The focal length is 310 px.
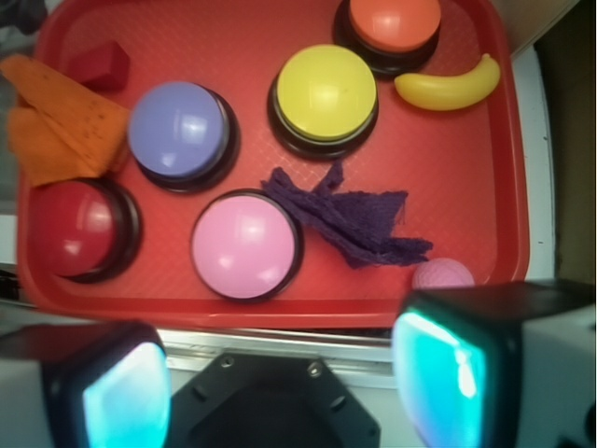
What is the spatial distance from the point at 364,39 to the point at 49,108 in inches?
9.43

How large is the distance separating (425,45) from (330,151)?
0.370 feet

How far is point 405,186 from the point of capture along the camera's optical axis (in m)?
0.244

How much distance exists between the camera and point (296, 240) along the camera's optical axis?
0.705 feet

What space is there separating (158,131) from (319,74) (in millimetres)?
121

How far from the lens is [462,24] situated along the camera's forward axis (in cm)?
25.0

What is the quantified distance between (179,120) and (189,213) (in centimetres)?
7.2

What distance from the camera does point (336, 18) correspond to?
0.799 feet

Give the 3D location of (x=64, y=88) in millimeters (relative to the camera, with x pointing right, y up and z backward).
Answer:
(-166, 106, -218)

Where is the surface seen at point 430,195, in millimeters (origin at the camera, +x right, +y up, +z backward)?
(118, 26, -244)

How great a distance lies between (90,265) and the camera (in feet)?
0.720

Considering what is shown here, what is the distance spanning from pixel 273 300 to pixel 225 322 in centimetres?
4.1

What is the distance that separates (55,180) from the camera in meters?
0.233

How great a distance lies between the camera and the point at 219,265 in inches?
8.23

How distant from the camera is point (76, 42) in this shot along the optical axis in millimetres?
257

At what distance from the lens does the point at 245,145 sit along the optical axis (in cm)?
24.6

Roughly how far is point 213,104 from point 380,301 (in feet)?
0.633

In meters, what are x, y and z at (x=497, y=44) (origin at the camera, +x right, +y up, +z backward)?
(0.177, 0.152, -0.233)
